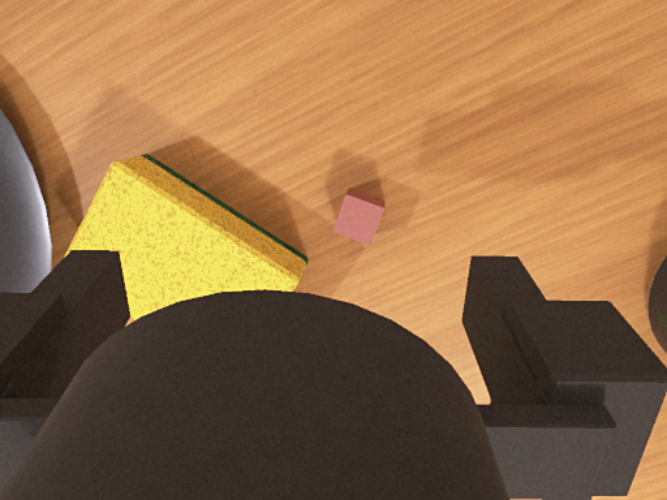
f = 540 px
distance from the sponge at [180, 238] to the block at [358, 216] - 8 cm
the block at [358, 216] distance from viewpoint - 25 cm
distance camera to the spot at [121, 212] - 25 cm
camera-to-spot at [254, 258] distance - 24 cm
